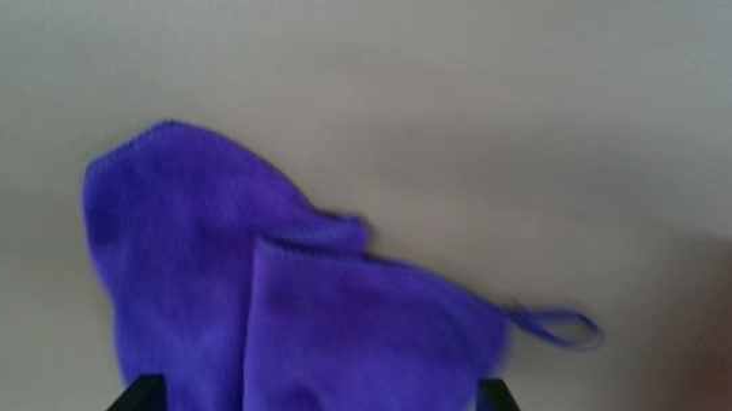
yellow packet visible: false
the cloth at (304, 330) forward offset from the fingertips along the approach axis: 8.8 cm
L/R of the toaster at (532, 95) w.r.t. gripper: not in frame
